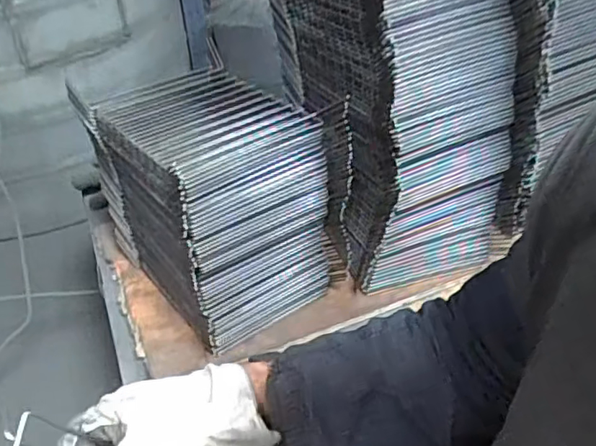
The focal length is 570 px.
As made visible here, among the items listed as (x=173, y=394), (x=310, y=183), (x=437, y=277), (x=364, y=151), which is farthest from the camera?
(x=437, y=277)

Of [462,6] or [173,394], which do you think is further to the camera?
[462,6]

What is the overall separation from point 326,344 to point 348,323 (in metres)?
0.282

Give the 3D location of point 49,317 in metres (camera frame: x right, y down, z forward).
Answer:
(-0.625, 0.239, 1.387)

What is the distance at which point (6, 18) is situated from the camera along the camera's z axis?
131.9 cm

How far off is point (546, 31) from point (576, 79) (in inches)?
4.15

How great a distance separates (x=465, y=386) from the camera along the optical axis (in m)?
0.470

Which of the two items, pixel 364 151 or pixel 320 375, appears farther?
pixel 364 151

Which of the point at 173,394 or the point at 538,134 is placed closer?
the point at 173,394

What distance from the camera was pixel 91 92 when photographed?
1.513m

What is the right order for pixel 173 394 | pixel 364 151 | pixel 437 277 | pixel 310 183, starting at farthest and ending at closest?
pixel 437 277, pixel 364 151, pixel 310 183, pixel 173 394

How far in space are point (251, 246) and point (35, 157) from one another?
112.6 centimetres

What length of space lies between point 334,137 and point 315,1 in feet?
0.683

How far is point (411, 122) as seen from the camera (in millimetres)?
690

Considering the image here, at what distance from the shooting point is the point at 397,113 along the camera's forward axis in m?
0.671

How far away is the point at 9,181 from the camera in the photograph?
5.015 ft

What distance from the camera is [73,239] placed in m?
1.713

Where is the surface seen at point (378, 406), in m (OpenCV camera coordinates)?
(0.066, 0.151, 0.472)

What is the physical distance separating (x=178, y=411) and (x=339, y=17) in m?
0.512

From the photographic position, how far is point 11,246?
1634 mm

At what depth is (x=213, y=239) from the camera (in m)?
0.609

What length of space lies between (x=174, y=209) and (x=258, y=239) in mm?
112

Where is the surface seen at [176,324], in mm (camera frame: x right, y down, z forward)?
(-164, 136, 753)
